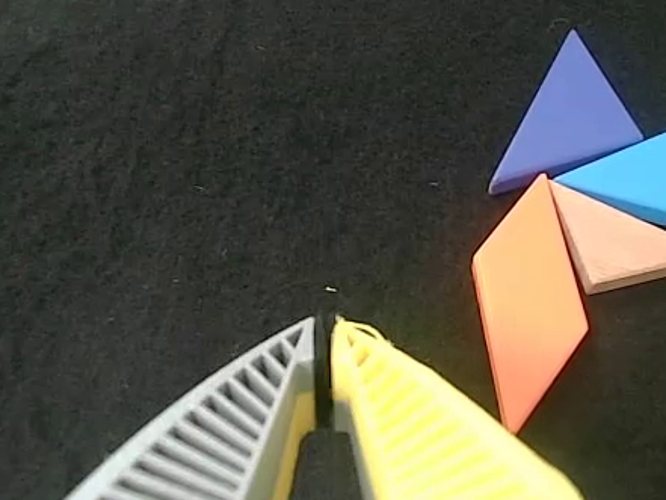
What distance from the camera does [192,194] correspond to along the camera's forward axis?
209mm

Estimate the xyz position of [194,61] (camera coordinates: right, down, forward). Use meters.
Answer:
(-0.047, -0.064, 0.234)

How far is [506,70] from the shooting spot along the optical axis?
217 mm

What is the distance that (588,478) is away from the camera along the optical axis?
160 mm

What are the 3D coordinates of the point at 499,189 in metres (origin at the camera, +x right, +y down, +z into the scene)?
(0.048, -0.017, 0.196)

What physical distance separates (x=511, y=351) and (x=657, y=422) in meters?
0.038

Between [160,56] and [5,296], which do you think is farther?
[160,56]

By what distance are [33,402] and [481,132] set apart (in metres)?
0.146

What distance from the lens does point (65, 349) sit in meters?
0.191

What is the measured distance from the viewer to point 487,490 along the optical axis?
0.285 ft

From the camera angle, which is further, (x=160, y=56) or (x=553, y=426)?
(x=160, y=56)

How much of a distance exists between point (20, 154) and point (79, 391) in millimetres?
85

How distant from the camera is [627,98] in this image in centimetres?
20.7

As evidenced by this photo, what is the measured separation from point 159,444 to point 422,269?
4.11 inches

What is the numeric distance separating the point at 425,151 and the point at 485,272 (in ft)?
0.157

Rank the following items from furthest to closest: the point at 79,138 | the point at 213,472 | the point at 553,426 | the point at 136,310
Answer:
the point at 79,138
the point at 136,310
the point at 553,426
the point at 213,472

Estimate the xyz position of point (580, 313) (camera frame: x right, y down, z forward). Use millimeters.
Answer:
(61, 16, 169)

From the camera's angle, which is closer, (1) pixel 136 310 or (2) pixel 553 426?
(2) pixel 553 426

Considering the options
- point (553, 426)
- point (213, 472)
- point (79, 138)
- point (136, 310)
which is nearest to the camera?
point (213, 472)

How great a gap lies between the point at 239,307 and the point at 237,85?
8.0 centimetres

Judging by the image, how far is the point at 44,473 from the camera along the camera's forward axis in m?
0.176

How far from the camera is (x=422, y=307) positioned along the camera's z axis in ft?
0.602

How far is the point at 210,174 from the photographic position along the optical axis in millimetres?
212
